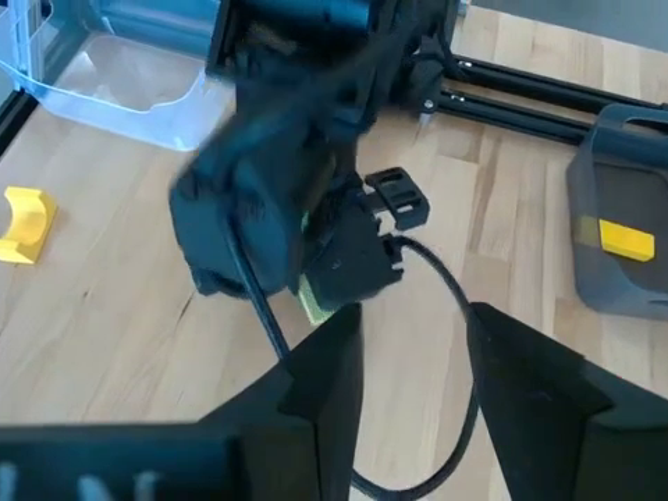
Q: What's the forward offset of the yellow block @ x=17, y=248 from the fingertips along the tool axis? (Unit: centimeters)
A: 26.4 centimeters
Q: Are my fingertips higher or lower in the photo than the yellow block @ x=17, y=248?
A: lower
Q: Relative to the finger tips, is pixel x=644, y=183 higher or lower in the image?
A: higher
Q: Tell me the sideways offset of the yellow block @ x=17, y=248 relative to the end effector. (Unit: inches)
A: left: 12.8 inches
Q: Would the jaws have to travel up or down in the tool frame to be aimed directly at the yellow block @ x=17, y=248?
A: down
